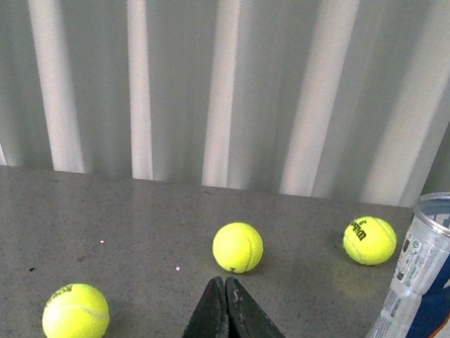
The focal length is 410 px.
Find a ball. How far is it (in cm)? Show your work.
Location: (76, 312)
Edges: (42, 317), (108, 317)
Apparent span = 108 - 42 = 66 px
Real span ≈ 6.4 cm
Depth = focal length · real span / apparent span = 410 · 6.4 / 66 = 39.8 cm
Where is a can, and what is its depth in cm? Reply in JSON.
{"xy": [449, 268], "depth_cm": 28.1}
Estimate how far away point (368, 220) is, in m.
0.560
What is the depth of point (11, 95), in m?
0.726
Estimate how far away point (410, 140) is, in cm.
65.8
